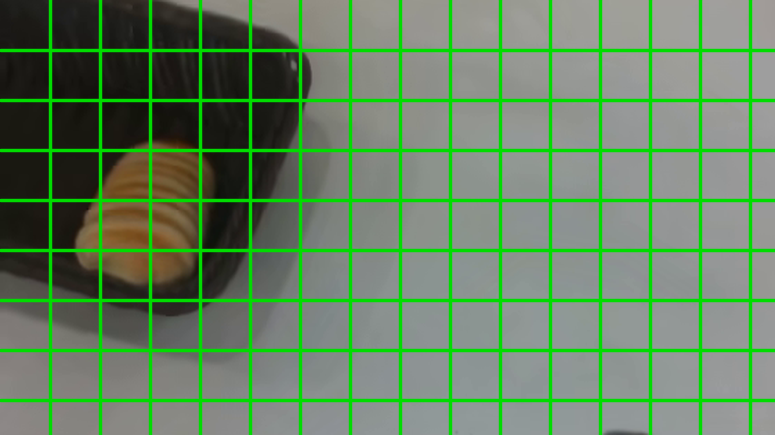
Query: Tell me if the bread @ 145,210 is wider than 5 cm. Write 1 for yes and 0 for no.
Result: 1
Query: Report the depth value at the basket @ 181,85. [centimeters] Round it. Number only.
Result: 59
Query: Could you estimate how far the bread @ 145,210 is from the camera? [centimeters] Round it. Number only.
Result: 49
